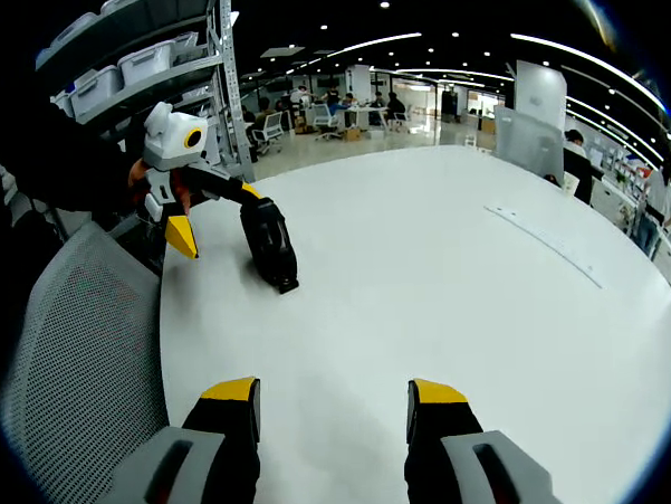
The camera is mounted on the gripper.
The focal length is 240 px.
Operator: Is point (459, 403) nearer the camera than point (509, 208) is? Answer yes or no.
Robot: Yes
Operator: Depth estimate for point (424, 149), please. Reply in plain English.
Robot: Measured from the camera, point (424, 149) is 77.5 cm away.
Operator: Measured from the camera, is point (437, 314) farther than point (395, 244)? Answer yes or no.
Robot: No
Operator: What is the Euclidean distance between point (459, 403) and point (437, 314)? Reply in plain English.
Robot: The distance separating point (459, 403) and point (437, 314) is roughly 15.8 cm.
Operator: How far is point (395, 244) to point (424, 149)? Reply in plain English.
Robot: Measured point to point, point (395, 244) and point (424, 149) are 64.1 cm apart.
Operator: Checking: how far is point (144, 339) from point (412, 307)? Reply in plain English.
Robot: Point (144, 339) and point (412, 307) sit about 32.6 cm from each other.
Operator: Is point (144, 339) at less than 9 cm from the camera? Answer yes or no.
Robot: No
